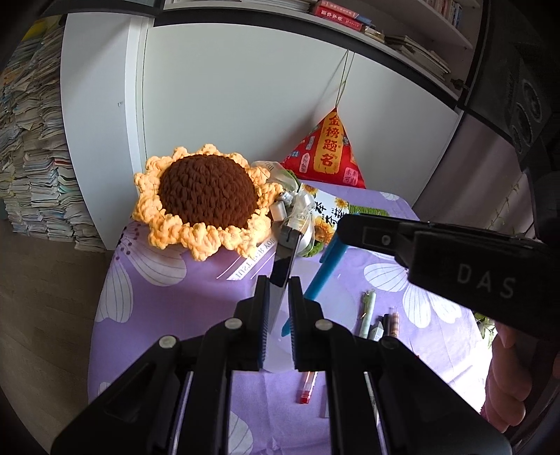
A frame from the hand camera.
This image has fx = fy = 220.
From this vantage point, how far off is the crocheted sunflower seen at <207, 196>?

0.230 m.

Tell me how far into the scene the purple floral tablecloth seen at <168, 308> sits, measured from the camera.

0.196 m.

Measure the straight-line distance from the blue pen seen at <324, 271> to the purple floral tablecloth seen at <168, 308>.

0.168 m.

What's the depth of pixel <99, 225> in this frame?

0.569 m.

i need the depth for the blue pen seen at <324, 271>

0.150 m.

For this image, is the red triangular pouch seen at <329, 151> less than 0.3 m away from the camera? Reply YES or NO.

NO.

Depth check: is pixel <197, 214> in front of the dark grey pen seen at <285, 256> from the camera's point of view? Reply YES or NO.

NO.

Quick one: depth of pixel <328, 113>?

0.519 m.

